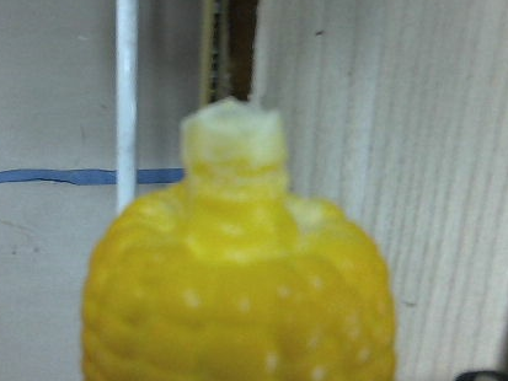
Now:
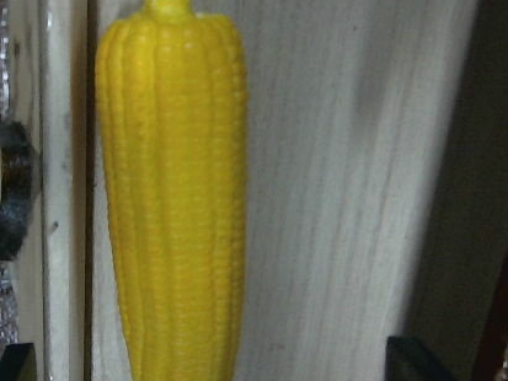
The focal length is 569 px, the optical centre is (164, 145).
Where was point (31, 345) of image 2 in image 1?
on the gripper
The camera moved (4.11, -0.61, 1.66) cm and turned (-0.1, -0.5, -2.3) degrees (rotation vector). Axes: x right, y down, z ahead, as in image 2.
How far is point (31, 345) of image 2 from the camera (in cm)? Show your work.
Same point in image 1: it moves with the camera, so can't triangulate
Depth ~ 14.3 cm
